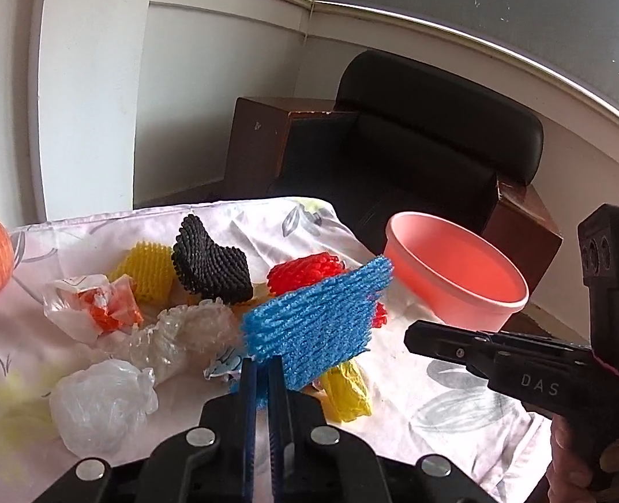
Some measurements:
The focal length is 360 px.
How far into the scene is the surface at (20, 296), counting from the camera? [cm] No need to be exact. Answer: Roughly 24 cm.
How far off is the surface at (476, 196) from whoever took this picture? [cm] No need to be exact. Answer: The depth is 109 cm.
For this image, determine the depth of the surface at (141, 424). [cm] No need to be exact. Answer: Looks like 19 cm.
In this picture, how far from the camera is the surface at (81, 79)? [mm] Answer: 612 mm or so.
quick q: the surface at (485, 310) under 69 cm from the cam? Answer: Yes.
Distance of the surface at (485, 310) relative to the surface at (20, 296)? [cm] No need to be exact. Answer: I'd say 47 cm.
